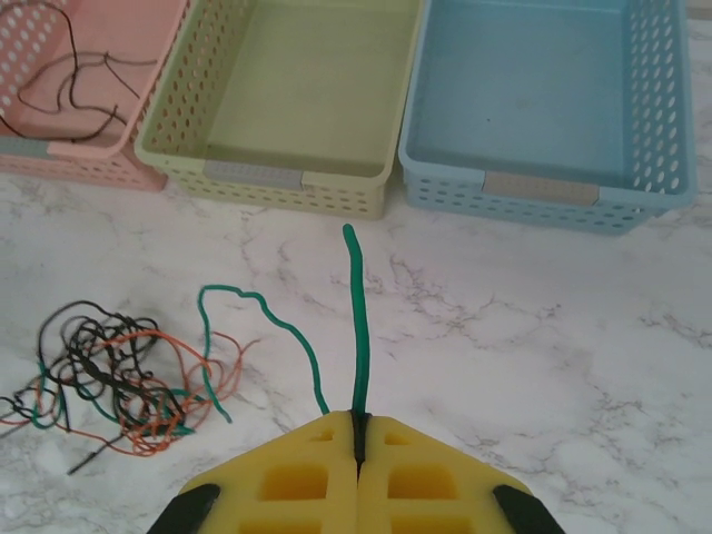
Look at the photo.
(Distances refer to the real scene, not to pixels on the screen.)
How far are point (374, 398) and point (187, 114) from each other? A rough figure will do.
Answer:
12 in
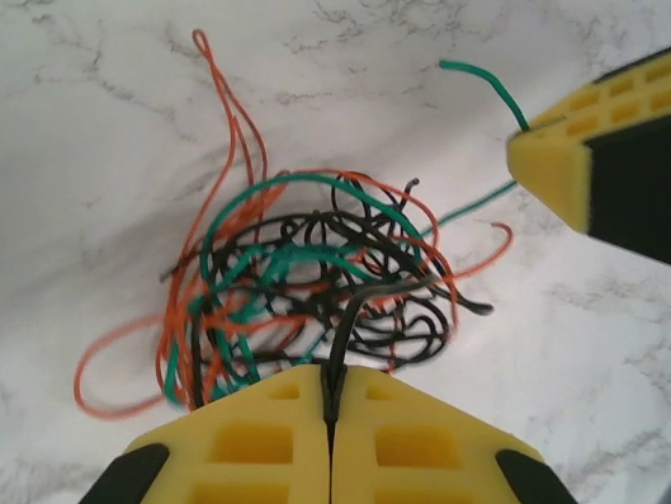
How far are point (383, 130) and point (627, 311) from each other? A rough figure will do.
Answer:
8 in
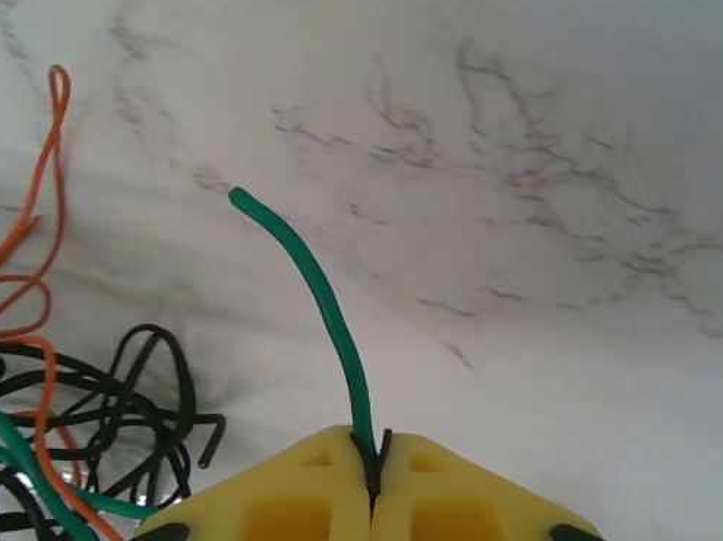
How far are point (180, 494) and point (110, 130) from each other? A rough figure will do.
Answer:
4 in
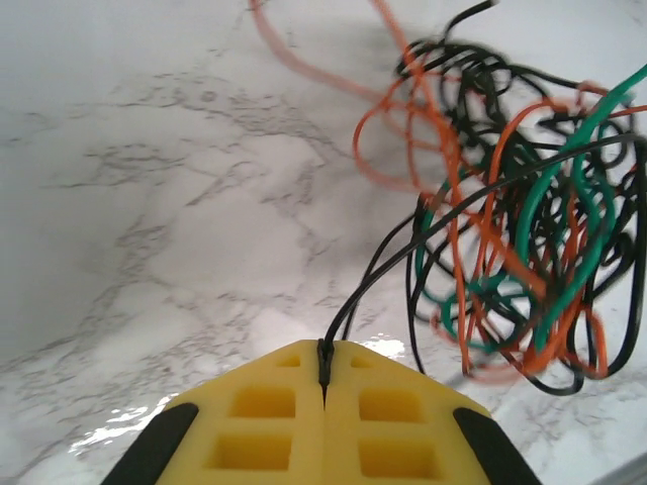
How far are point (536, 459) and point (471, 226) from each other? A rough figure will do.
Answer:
6 in
